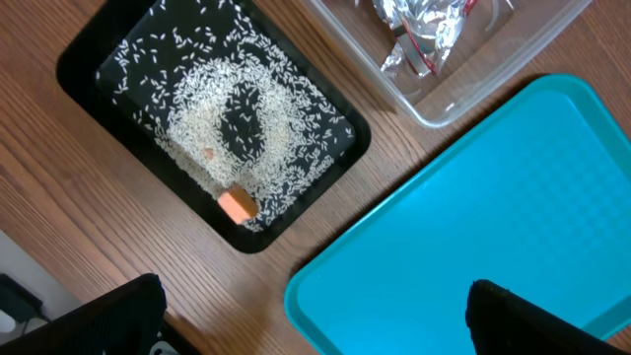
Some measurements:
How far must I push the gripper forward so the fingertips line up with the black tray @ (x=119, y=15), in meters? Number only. 0.273
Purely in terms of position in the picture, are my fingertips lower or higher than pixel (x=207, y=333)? higher
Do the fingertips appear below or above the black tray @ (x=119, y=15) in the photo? below
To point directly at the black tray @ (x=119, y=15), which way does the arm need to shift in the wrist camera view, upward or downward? up
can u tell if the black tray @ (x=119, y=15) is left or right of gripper left
